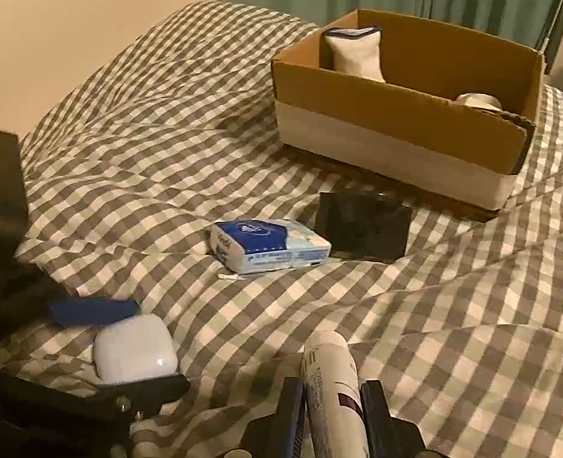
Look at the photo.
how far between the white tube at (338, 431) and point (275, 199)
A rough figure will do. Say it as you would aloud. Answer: Ten inches.
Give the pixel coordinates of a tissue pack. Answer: (270, 246)
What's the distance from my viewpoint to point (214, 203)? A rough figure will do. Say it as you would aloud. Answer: Twelve inches.
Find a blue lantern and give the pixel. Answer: No blue lantern visible.
